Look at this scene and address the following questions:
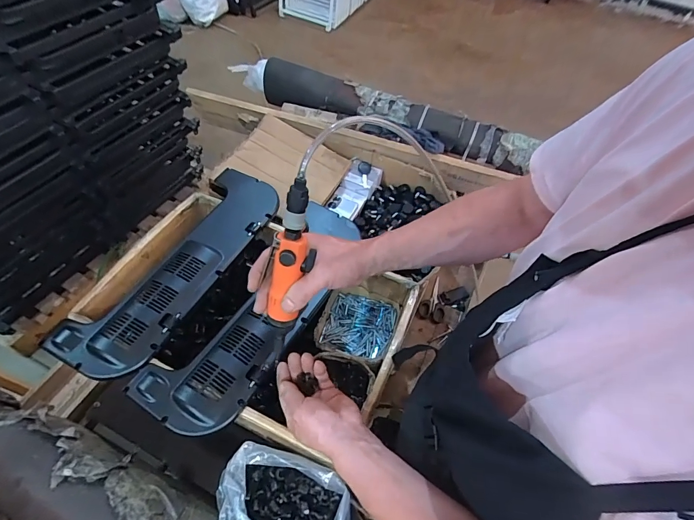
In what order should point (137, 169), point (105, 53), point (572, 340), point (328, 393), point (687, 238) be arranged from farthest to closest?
1. point (137, 169)
2. point (105, 53)
3. point (328, 393)
4. point (572, 340)
5. point (687, 238)

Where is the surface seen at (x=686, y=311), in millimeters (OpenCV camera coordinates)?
(201, 30, 217)

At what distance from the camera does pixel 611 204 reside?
0.928ft

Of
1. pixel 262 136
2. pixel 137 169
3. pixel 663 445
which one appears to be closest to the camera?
pixel 663 445

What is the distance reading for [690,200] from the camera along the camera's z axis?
0.763 ft

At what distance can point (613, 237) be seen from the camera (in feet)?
0.912

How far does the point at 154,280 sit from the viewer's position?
2.114ft

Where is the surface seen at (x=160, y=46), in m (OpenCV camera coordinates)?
(-0.733, -0.838, 1.440)

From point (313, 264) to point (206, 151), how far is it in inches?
73.86

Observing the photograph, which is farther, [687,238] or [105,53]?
[105,53]

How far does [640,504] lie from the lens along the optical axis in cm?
20.1

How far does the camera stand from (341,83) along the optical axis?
105.2 cm

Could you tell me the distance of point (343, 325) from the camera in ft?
2.601

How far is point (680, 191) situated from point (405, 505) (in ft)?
1.268

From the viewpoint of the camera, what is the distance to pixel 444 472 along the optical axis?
432 millimetres

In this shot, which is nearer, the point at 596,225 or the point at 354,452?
the point at 596,225

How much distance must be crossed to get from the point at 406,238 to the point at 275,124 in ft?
2.155

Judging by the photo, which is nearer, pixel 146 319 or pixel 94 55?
pixel 146 319

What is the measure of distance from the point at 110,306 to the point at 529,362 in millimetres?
681

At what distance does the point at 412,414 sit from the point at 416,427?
2.7 centimetres

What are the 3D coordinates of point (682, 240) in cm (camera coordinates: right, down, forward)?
(21.2, -1.3, 23.2)

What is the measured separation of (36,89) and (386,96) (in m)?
1.008

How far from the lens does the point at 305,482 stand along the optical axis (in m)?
0.528
